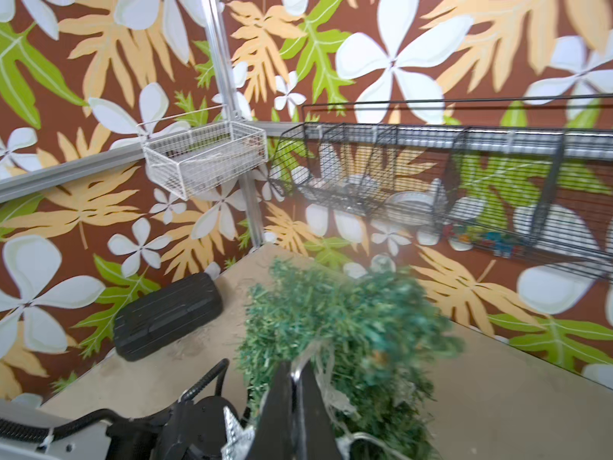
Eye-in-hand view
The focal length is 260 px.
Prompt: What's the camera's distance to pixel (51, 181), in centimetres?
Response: 46

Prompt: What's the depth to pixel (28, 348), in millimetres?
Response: 511

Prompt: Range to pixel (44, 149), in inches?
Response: 18

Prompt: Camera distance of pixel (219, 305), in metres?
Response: 0.66

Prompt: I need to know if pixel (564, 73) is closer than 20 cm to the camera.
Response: No.

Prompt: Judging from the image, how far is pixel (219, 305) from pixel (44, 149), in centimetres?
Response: 47

